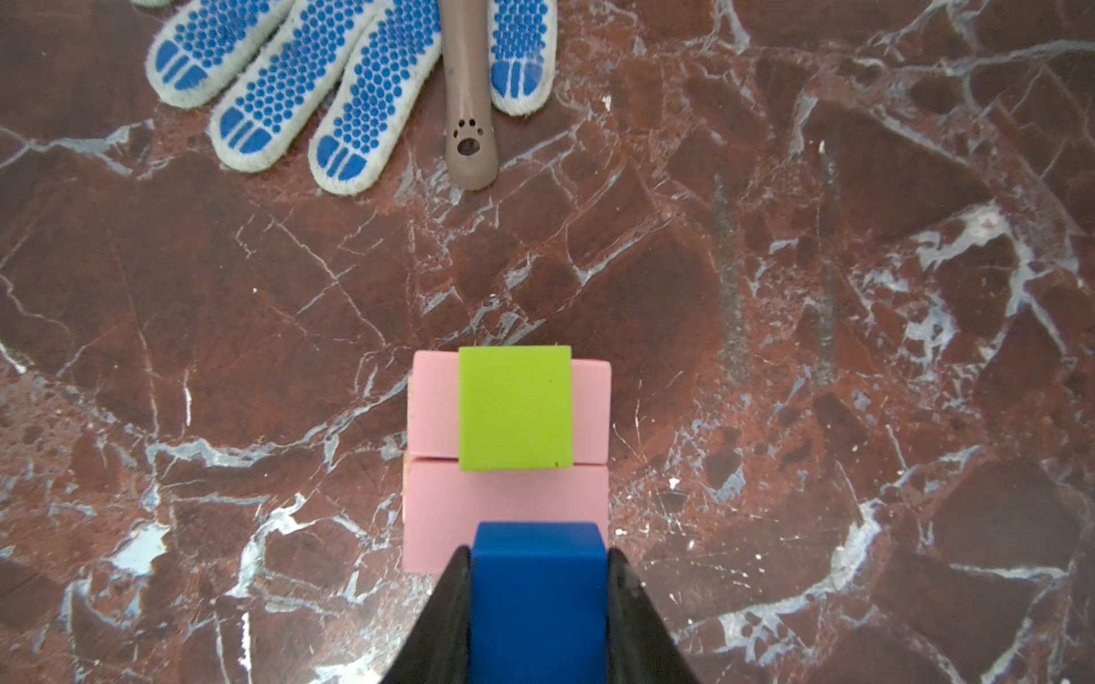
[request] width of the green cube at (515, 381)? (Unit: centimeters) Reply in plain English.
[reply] The estimated width of the green cube at (515, 381) is 3 centimeters.
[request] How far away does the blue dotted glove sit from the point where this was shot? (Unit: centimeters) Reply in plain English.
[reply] The z-distance from the camera to the blue dotted glove is 16 centimeters.
